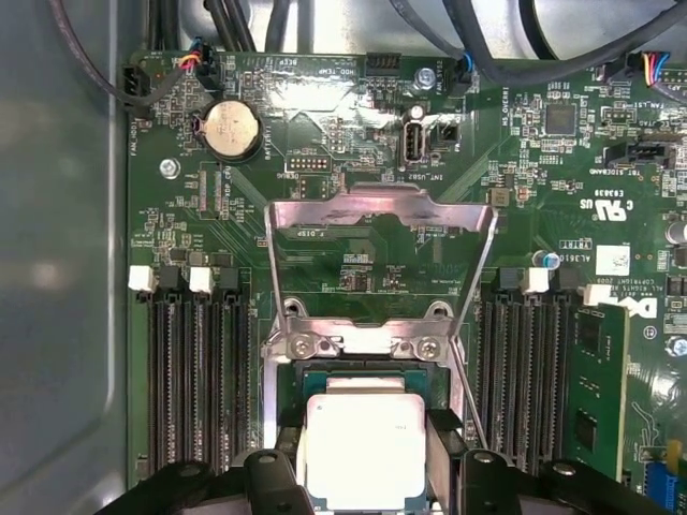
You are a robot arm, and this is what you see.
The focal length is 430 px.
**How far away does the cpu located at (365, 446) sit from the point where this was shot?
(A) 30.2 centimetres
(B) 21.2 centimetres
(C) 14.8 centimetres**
(C) 14.8 centimetres

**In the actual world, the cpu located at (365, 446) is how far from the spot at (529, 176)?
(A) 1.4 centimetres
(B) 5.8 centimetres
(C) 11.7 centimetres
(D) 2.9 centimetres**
(C) 11.7 centimetres

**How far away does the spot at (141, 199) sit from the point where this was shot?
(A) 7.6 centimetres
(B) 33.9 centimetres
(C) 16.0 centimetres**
(C) 16.0 centimetres

